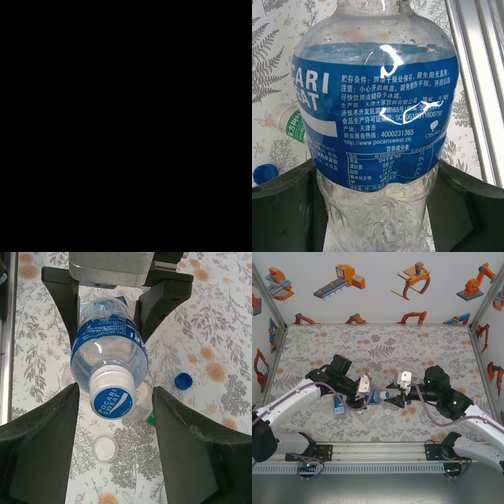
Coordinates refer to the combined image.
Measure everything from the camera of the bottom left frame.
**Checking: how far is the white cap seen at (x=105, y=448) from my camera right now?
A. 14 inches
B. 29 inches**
A. 14 inches

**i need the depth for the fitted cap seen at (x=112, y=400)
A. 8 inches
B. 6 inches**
B. 6 inches

